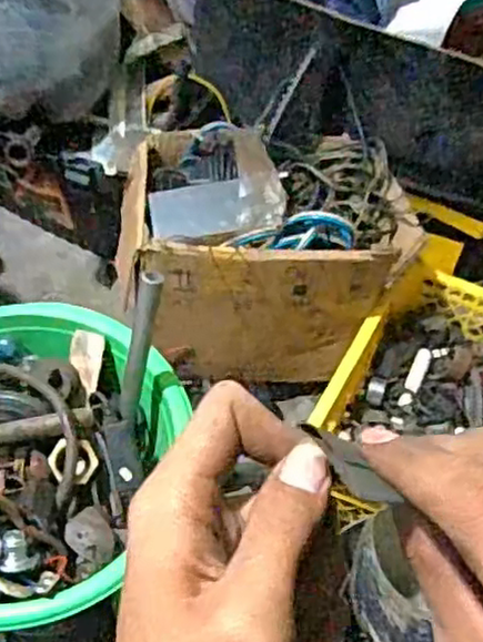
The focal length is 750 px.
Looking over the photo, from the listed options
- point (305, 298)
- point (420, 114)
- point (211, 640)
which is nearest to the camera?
point (211, 640)

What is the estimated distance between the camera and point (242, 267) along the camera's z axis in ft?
2.65

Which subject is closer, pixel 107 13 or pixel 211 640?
pixel 211 640

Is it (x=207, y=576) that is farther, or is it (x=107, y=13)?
(x=107, y=13)

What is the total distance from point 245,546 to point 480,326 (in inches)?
31.50

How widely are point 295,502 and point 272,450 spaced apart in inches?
0.94

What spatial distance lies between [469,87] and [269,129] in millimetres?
235

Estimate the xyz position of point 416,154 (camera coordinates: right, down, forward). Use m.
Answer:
(0.211, -0.194, 0.958)

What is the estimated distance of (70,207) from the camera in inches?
41.21

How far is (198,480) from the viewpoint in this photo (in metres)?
0.23

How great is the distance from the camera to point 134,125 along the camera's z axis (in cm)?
102.3

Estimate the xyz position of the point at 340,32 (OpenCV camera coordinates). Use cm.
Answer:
(10.9, -31.2, 90.4)

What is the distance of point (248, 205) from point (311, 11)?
0.25 m

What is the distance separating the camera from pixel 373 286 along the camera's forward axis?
2.854 ft

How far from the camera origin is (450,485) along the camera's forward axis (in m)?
0.18

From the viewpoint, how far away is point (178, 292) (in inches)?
32.33

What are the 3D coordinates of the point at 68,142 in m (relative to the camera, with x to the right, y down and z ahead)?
(-0.215, -0.215, 0.984)

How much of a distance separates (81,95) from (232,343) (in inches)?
14.37

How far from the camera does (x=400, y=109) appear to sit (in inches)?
36.88

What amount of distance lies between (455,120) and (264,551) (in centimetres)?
83.4

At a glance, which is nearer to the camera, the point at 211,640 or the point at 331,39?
the point at 211,640

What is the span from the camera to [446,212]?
38.78 inches

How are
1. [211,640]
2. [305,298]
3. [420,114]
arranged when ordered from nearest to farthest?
[211,640] → [305,298] → [420,114]
